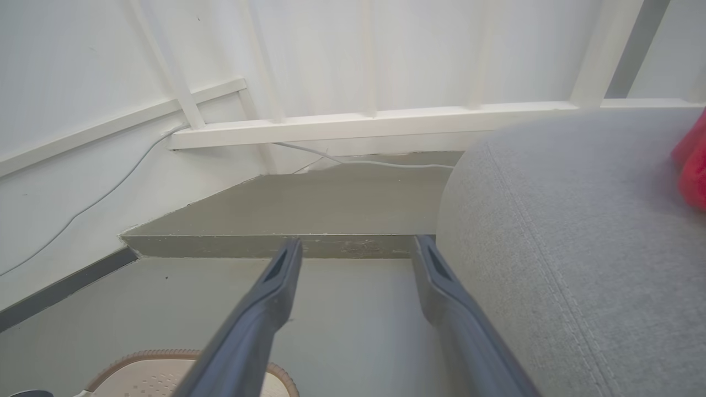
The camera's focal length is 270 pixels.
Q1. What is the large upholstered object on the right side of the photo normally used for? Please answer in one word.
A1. Sitting

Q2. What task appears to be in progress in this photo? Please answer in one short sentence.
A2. No clear task is visible, as the open gripper is holding nothing above the floor.

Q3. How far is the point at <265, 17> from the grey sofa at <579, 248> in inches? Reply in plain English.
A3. Approximately 28.8 inches.

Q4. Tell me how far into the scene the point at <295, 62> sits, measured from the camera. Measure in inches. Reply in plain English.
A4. Estimated at 27.1 inches.

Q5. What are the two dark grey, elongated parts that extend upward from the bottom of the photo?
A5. The gripper's fingers

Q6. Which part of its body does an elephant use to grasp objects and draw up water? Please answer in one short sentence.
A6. An elephant uses its trunk to grasp objects and draw up water.

